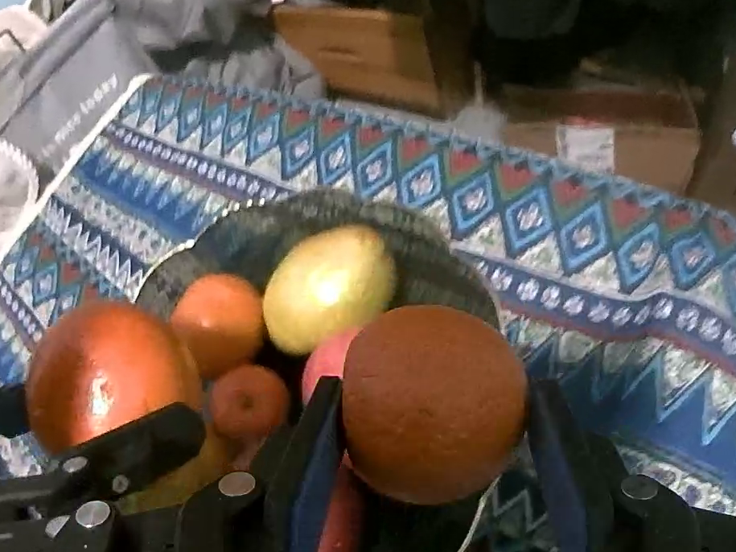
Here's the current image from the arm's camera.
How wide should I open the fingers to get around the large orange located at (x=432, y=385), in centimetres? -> About 3.9 cm, judging by the image.
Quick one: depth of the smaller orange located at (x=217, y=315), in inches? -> That's 9.7 in.
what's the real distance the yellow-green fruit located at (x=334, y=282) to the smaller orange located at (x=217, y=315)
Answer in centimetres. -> Close to 7.1 cm.
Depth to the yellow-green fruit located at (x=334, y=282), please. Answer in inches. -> I'd estimate 9.2 in.
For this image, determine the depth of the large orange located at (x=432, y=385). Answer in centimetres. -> It's 9.8 cm away.
